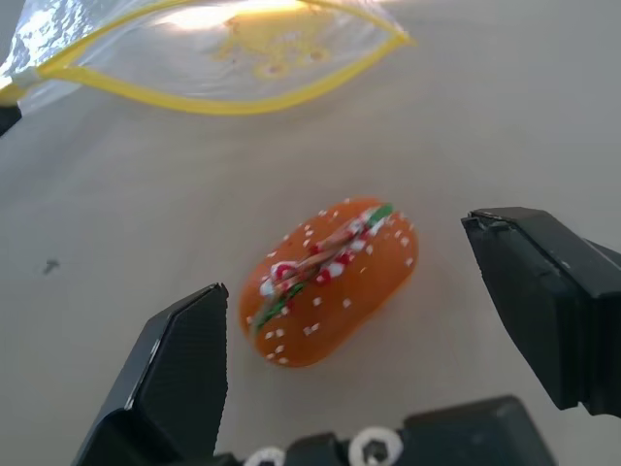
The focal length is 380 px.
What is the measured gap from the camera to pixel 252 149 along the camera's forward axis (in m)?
0.192

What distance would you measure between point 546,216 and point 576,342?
0.086ft

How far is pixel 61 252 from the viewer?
163 mm

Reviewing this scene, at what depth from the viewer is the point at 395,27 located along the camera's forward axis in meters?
0.239

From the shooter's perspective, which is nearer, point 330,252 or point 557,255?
point 557,255

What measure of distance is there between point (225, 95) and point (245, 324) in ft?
0.426

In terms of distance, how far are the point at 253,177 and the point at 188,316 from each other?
0.362 ft

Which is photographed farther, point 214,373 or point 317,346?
point 317,346

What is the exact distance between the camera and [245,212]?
17.6 cm

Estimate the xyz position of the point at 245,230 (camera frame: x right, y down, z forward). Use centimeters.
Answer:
(-2.7, 0.0, 17.1)

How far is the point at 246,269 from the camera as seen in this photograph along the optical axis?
0.528ft

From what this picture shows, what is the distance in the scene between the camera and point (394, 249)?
0.140 m

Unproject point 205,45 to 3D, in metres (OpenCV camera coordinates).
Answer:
(-0.058, -0.108, 0.220)

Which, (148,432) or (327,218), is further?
(327,218)

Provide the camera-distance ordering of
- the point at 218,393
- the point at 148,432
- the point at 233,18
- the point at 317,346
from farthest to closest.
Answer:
the point at 233,18 > the point at 317,346 > the point at 218,393 > the point at 148,432

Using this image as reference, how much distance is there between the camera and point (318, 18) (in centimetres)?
23.8

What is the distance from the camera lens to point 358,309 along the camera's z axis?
134 millimetres

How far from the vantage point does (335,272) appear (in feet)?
0.434

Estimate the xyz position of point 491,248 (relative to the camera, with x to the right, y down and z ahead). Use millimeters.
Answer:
(40, 4, 83)

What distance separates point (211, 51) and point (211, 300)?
6.84 inches

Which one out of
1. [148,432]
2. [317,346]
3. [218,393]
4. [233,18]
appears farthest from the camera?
[233,18]

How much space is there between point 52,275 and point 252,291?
0.089 meters
